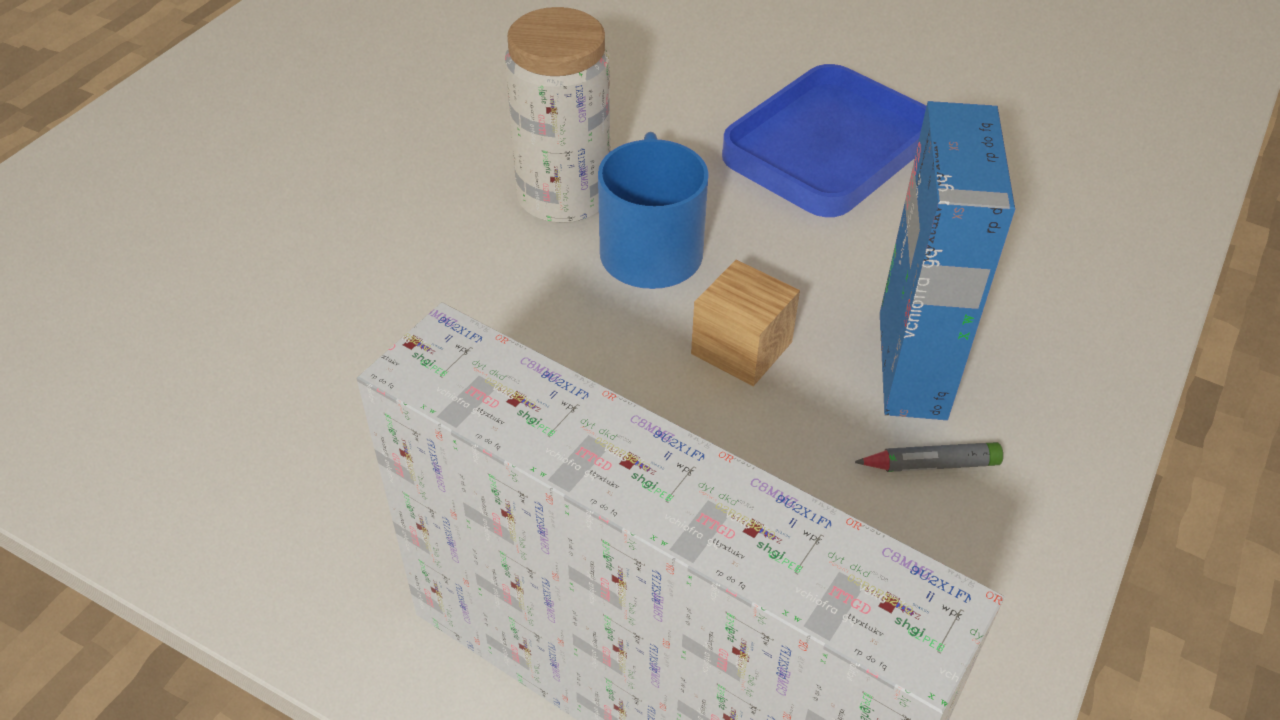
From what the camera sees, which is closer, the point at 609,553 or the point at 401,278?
the point at 609,553

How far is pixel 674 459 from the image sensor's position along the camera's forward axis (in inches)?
19.77

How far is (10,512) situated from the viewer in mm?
732

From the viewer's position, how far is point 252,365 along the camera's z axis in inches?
32.15

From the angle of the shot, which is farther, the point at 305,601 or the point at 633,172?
the point at 633,172

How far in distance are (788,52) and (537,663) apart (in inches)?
26.15

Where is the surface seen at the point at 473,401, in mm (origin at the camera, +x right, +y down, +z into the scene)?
(-74, 18, 523)

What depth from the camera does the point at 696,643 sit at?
50.4cm

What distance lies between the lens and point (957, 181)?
2.189ft

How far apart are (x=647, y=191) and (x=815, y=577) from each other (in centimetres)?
49.0

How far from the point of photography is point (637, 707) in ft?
1.916

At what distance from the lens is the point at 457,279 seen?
34.50 inches

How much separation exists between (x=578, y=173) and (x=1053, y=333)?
36.4cm

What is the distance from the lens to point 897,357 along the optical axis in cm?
75.5

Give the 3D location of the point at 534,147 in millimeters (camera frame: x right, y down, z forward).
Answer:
(-77, -155, 864)

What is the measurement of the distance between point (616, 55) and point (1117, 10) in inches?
19.21

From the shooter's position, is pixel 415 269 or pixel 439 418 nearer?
pixel 439 418
